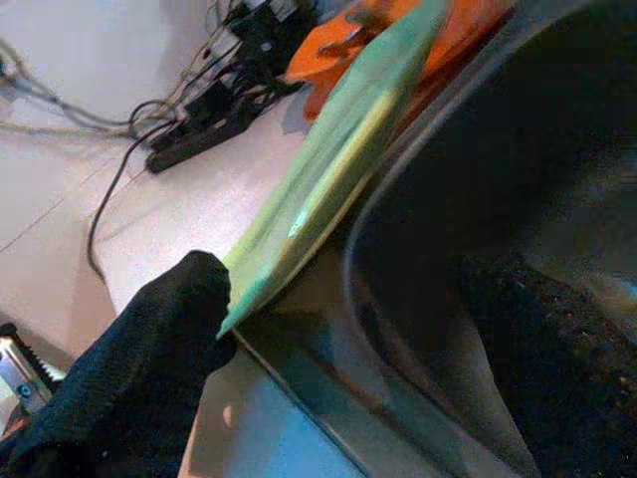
Pixel x=348, y=416 vs pixel x=456, y=104, which is nearer the lens? Reply in plain English.

Pixel x=348, y=416 is the nearer one.

In this image, is pixel x=157, y=332 over 40 mm away from the camera? True or false?

True

What's the distance from my viewpoint to pixel x=363, y=65? Reply in plain English.

I'd say 244 mm.

Tell me which of pixel x=353, y=328 and pixel x=392, y=402 sits nearer to the lens. Reply in plain English.

Pixel x=392, y=402, it seems.

Please report the distance between the lens and pixel x=533, y=368. Reply in plain English.

I'd estimate 71 mm.

What's the distance between pixel x=456, y=104 and pixel x=392, y=402? Reply in plain English.

246 mm or so.

